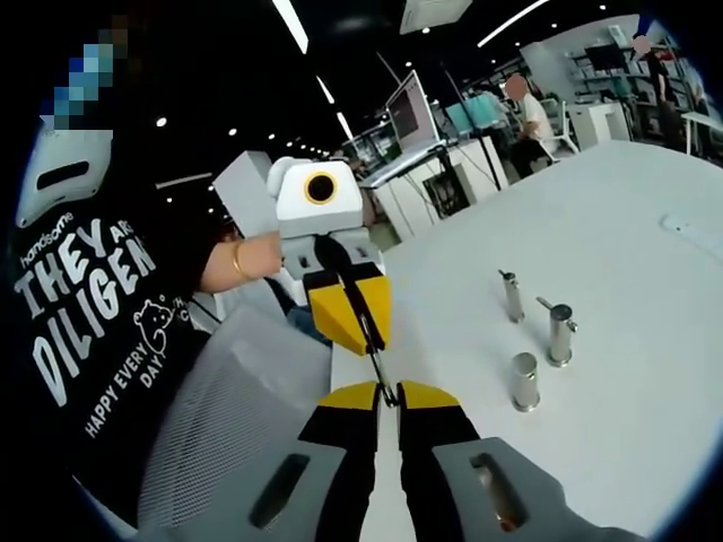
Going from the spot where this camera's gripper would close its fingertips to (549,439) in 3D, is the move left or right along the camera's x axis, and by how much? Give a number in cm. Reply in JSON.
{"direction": "right", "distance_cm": 13.2}

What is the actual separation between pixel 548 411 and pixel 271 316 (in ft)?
1.201

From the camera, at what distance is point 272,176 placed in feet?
0.633

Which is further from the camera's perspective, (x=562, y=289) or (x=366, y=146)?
(x=366, y=146)

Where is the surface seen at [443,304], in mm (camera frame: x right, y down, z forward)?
(95, 41, 332)

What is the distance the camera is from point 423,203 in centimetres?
195.8

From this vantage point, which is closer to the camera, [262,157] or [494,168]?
[494,168]

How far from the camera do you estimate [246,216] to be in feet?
12.054

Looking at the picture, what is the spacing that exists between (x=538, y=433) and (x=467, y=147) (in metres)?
2.115

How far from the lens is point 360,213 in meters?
0.213

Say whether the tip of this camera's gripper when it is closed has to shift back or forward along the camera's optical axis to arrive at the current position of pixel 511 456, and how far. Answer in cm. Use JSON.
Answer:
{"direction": "back", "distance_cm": 8.1}

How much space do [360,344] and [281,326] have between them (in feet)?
0.884

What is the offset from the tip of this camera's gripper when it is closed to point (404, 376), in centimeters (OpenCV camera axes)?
(2.9, 5.5, 13.4)

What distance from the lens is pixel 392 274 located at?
1.585 feet

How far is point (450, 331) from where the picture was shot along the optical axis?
0.282m

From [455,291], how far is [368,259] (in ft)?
0.679

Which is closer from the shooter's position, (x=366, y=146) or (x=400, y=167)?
(x=400, y=167)

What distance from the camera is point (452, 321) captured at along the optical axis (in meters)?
0.295

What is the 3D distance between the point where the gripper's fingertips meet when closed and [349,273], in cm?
7.5

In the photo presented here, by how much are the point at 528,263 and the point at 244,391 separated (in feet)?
1.342

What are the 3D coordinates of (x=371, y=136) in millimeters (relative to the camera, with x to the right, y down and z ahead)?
(-116, -3009, 4542)

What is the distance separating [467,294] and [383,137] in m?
5.167

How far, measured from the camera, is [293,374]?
295 millimetres

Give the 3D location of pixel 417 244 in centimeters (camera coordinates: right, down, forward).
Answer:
(9.5, -7.3, 54.7)

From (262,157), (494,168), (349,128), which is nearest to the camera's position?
(494,168)

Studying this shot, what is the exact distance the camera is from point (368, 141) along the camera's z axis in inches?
180.56

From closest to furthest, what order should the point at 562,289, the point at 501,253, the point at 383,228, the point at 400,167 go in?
1. the point at 562,289
2. the point at 501,253
3. the point at 400,167
4. the point at 383,228
